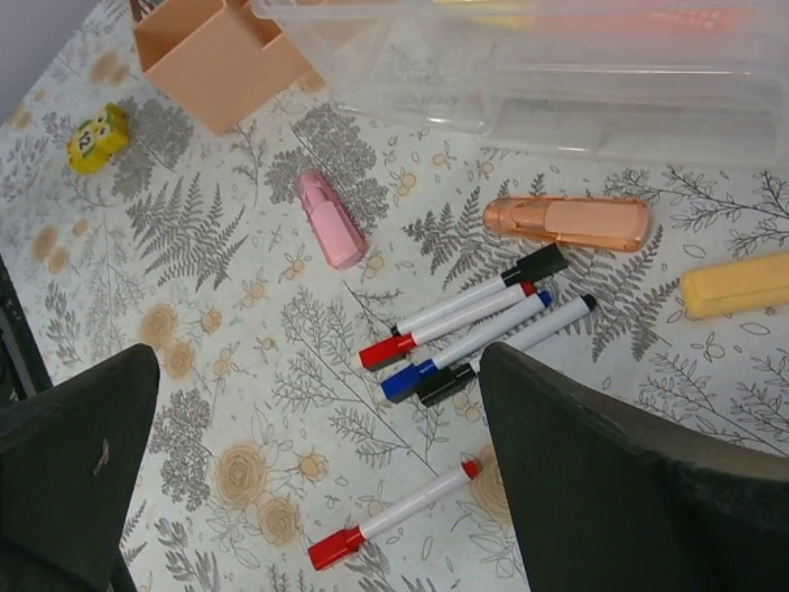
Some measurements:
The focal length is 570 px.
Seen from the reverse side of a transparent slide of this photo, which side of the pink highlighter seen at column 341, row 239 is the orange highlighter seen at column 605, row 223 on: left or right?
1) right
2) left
2
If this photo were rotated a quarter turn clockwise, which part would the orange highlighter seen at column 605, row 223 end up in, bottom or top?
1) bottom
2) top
1
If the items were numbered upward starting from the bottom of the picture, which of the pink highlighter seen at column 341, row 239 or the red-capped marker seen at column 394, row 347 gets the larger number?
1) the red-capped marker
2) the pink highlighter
2
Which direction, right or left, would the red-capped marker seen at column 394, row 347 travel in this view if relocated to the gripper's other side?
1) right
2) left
2
